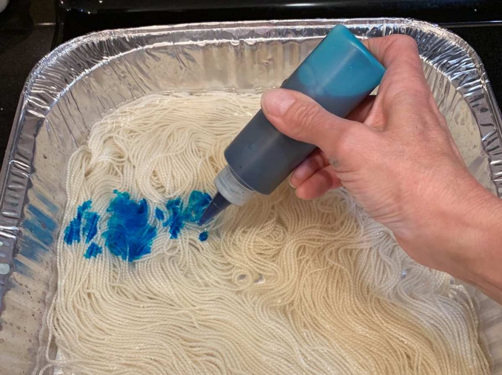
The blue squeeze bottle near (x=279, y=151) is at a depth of 39.2 centimetres.
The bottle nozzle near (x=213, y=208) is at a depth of 43.5 centimetres.
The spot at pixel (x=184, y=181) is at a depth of 47.8 centimetres.
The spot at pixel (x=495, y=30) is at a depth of 57.5 centimetres.
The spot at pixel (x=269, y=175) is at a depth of 39.8 centimetres.
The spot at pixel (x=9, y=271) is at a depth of 41.6 centimetres.
